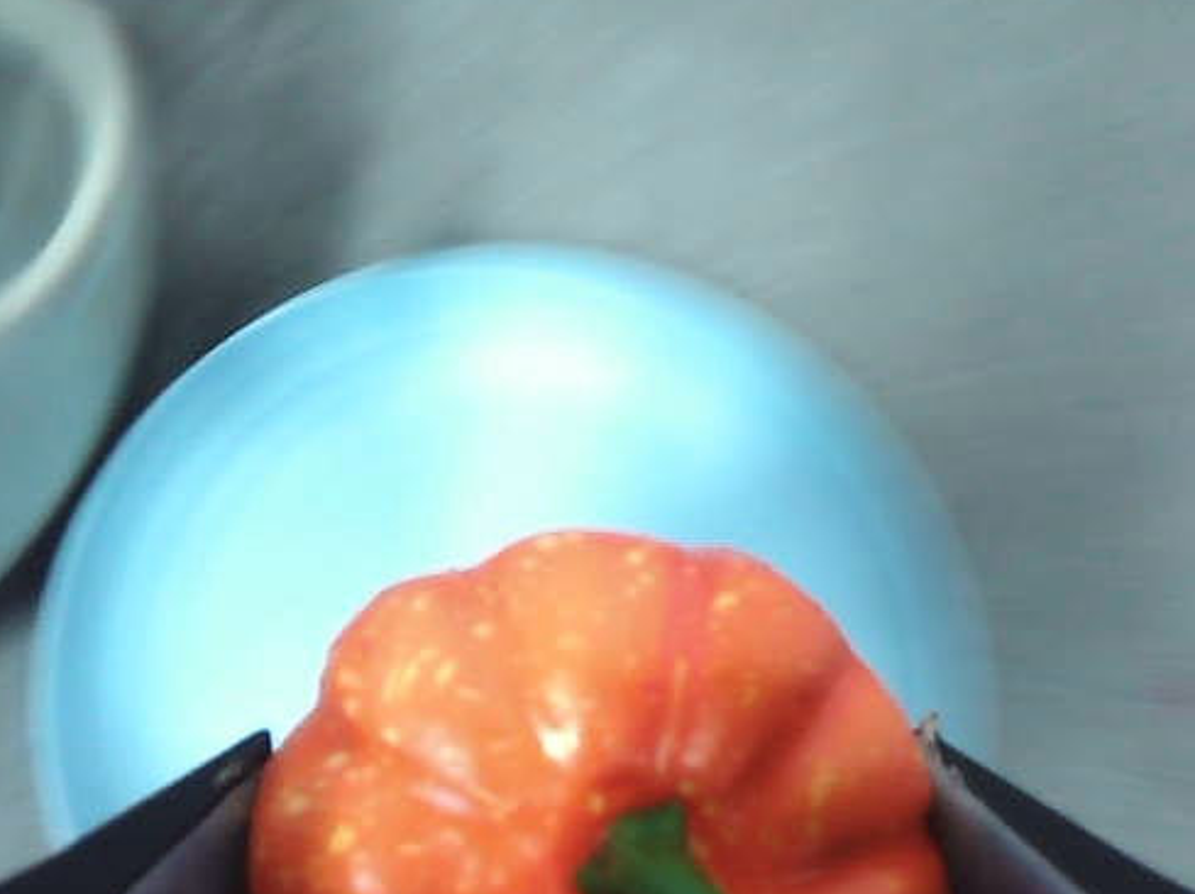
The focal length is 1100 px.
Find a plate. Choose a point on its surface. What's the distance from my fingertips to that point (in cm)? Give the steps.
Where the fingertips would meet: at (595, 761), depth ≈ 13.4 cm
Plate: at (426, 411), depth ≈ 28.0 cm
Forward = object depth − fingertip depth = 28.0 − 13.4 = 14.6 cm
Right of the fingertips ≈ -4.3 cm
Down from the fingertips ≈ -6.1 cm
Distance = √(forward² + right² + down²) = √(14.6² + (-4.3)² + (-6.1)²) = 16.4 cm
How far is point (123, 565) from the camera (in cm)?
25.6
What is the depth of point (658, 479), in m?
0.281
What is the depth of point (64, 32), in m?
0.169
